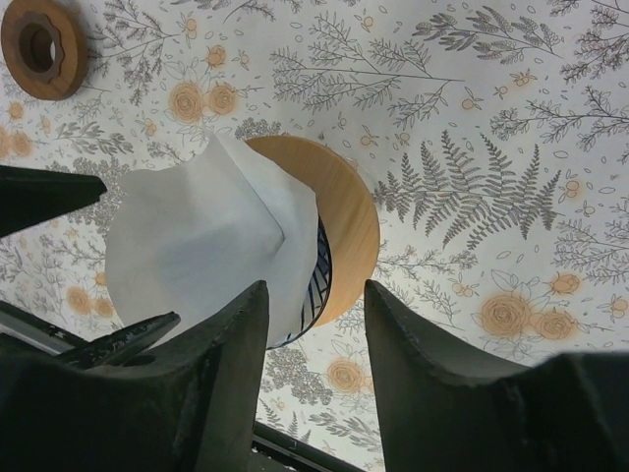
**Estimate how far from the lens pixel (384, 186) is. A rough figure will do.**
14 inches

**What's the camera depth reading for pixel (376, 311)? A rough figure will do.**
5 inches

**What's the range from the camera to pixel (536, 166)? A rough figure will do.**
12 inches

**How far off is pixel (573, 202) from whoever took this picture? A rough figure will do.**
12 inches

